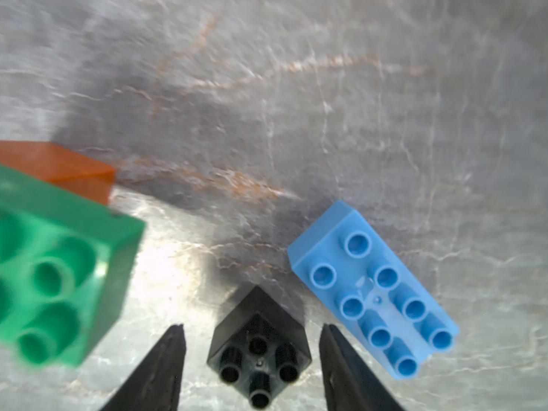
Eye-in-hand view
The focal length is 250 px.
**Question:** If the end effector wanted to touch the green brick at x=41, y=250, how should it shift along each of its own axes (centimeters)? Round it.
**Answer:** Travel 5 cm left, 5 cm up and 2 cm back.

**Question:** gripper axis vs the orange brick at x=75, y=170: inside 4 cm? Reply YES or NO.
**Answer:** NO.

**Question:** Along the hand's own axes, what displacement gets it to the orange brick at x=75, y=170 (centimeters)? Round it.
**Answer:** Using the gripper's own axes, the move from the fingertips to the orange brick at x=75, y=170 is 6 cm left, 6 cm up and 2 cm forward.

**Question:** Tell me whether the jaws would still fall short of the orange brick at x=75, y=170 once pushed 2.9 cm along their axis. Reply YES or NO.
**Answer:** NO.

